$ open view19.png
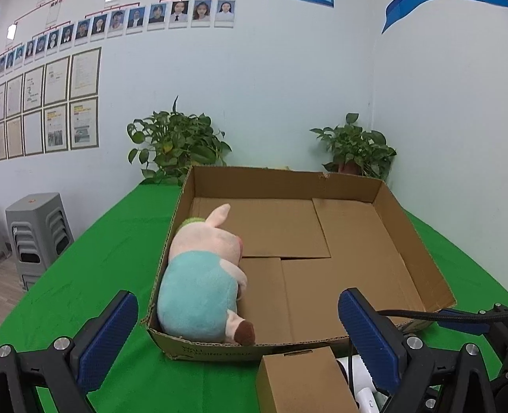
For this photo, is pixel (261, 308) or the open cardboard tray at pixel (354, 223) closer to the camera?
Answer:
Pixel (261, 308)
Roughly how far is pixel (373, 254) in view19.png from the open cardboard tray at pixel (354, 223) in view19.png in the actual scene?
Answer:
11.5 cm
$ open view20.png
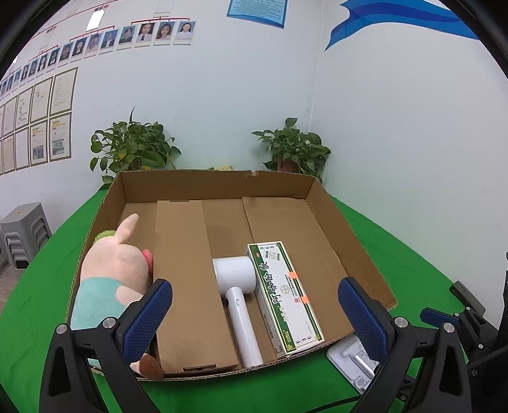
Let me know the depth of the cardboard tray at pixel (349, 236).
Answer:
41.3 cm
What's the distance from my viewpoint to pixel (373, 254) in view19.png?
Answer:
51.9 cm
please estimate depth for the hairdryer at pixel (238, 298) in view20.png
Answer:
28.3 cm
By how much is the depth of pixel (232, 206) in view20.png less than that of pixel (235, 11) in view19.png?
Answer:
63.5 cm
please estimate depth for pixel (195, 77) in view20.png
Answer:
105.4 cm
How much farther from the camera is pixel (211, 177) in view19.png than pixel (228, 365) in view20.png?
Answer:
46.4 cm
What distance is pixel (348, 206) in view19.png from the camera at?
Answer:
66.9 cm
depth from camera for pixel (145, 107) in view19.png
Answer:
129.6 cm
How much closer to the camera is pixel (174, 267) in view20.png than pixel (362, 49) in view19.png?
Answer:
101.1 cm
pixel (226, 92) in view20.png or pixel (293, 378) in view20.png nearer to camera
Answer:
Pixel (293, 378) in view20.png
